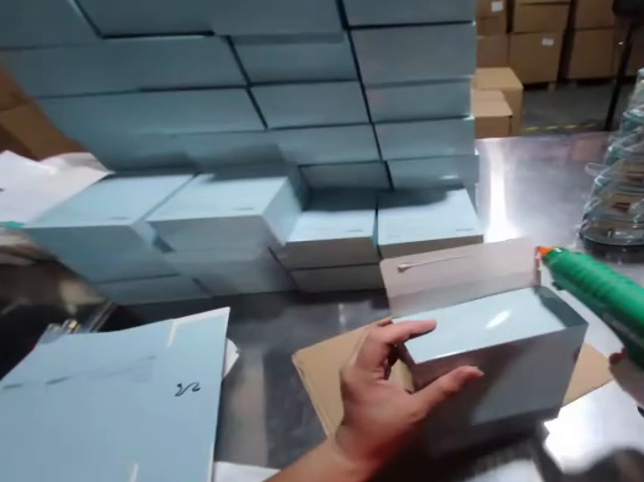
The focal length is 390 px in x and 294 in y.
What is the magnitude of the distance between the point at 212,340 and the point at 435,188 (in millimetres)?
417

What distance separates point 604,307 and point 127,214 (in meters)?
0.560

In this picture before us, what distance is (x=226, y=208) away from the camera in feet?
1.784

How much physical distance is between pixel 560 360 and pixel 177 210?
0.492 m

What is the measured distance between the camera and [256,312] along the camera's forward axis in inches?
26.05

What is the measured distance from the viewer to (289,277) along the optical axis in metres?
0.629

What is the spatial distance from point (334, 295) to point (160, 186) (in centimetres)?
31.9

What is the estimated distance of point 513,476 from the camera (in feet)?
0.982

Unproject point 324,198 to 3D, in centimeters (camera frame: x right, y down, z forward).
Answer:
(0.9, -8.8, 66.5)

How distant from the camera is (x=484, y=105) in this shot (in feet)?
5.888

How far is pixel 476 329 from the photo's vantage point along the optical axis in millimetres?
260

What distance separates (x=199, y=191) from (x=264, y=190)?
9.4cm

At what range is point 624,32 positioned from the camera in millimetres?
1722

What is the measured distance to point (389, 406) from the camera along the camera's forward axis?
0.253m

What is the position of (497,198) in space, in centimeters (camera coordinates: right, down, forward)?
(174.8, -61.7, 379.1)

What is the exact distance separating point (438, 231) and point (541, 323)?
0.268 meters

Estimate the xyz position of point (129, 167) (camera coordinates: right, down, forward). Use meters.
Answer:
(-0.277, -0.143, 0.762)

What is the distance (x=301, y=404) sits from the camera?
52.0 cm
